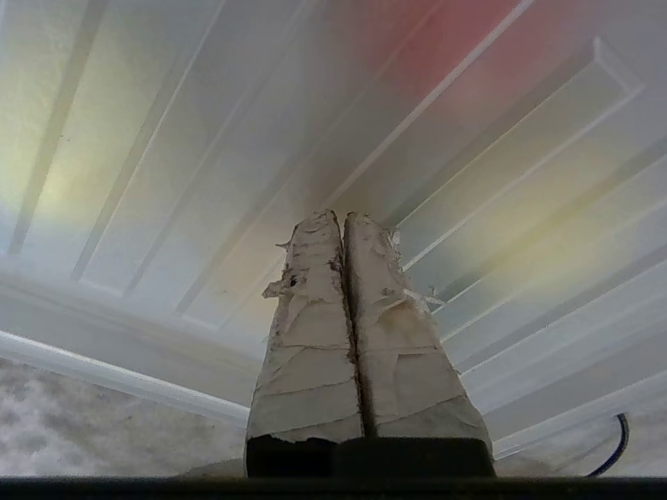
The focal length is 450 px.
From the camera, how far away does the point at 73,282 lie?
0.242 m

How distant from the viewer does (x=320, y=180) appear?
0.214m

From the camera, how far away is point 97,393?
0.293m

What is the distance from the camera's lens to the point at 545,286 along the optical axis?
234 millimetres

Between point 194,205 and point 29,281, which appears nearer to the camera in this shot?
point 194,205

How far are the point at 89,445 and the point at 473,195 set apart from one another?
13.78 inches

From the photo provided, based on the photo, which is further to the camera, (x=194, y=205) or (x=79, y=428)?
(x=79, y=428)

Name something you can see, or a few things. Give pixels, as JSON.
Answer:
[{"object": "dice", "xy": [445, 42]}]

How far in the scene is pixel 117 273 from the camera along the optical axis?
231 mm

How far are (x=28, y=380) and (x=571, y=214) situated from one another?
1.080ft

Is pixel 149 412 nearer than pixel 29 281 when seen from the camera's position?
No

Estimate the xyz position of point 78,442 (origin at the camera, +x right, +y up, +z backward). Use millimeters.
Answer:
(-206, -155, -344)

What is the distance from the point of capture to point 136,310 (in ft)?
0.806

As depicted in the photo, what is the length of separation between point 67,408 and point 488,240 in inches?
11.90

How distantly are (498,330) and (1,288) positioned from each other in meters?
0.270

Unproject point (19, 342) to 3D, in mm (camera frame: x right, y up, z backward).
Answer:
(-181, -53, -244)

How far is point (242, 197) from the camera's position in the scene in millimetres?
209

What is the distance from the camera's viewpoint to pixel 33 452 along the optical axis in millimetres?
353
